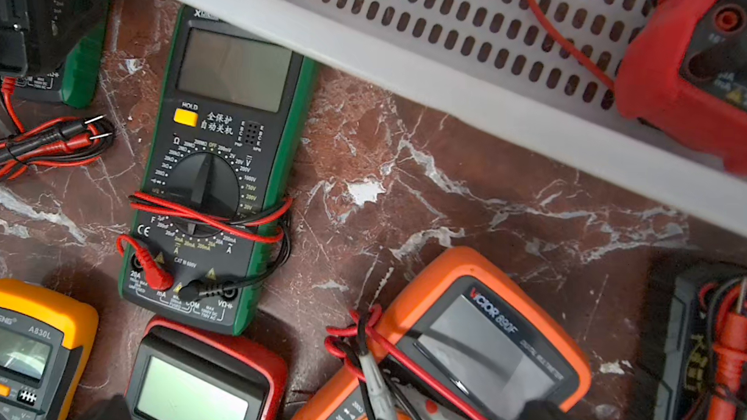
### The orange meter seen at [432, 404] left or right of gripper?
Right

### do the fingertips undershoot the orange meter seen at [432, 404] when the gripper goes 1.8 inches forward? True or false?
True

